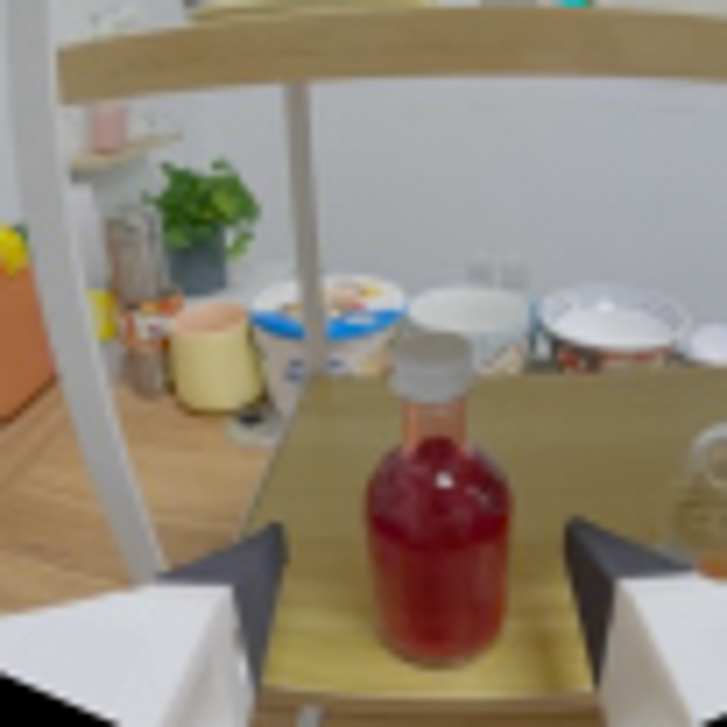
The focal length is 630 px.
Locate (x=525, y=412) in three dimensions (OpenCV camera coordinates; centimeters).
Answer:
(7.7, 2.6, 29.0)

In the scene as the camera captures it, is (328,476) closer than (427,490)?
No

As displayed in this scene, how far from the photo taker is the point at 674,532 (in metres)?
0.15

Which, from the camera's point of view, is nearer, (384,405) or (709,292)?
(384,405)

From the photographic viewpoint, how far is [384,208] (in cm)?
191.7

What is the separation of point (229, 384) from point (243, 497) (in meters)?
0.13

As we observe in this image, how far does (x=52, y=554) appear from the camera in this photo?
416 mm

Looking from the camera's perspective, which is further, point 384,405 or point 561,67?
point 384,405

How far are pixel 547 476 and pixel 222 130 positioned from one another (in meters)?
1.89

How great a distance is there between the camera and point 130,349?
0.61 meters

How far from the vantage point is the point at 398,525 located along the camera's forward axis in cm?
13.8

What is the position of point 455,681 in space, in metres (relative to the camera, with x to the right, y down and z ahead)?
(0.024, 0.094, 0.161)

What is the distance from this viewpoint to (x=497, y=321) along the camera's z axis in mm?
563

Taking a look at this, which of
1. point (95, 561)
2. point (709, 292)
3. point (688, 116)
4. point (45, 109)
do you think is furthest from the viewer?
point (709, 292)

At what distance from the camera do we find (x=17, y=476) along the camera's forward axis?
0.50 m

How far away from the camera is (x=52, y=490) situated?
486 mm

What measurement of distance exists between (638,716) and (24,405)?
2.221 ft

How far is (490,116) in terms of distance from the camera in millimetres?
1738

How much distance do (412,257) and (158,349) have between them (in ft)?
4.79

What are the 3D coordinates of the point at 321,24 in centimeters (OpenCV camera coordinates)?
(-0.7, -4.9, 8.1)

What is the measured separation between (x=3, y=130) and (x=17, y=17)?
1155 mm

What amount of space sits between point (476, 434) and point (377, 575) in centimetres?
13.7

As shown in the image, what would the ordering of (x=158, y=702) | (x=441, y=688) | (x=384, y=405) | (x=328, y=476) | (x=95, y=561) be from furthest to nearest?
(x=95, y=561)
(x=384, y=405)
(x=328, y=476)
(x=441, y=688)
(x=158, y=702)
